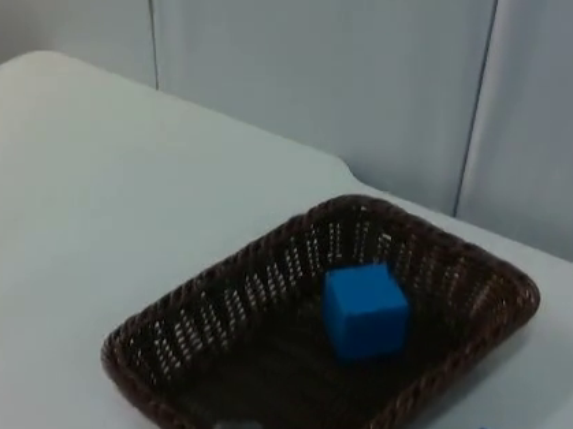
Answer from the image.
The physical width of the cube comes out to 6.8 cm.
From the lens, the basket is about 64.4 cm away.
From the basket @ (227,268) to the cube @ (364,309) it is 10.9 cm.
